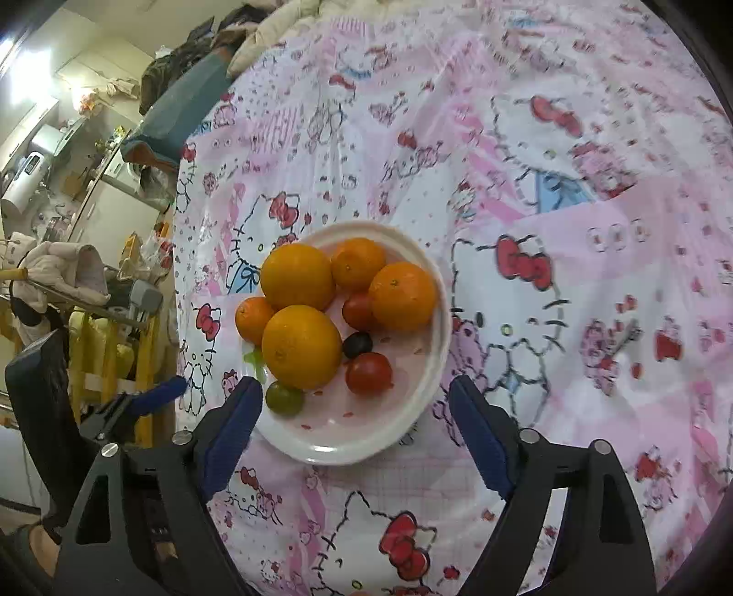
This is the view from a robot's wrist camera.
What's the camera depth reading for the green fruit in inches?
8 inches

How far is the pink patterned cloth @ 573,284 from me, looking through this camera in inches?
6 inches

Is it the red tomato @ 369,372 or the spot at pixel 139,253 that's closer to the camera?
The red tomato @ 369,372

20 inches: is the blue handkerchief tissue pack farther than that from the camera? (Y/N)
I'd need a view that shows the blue handkerchief tissue pack, and this one doesn't.

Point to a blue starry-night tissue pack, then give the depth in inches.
I can't find the blue starry-night tissue pack in this picture.

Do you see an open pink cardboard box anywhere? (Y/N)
N

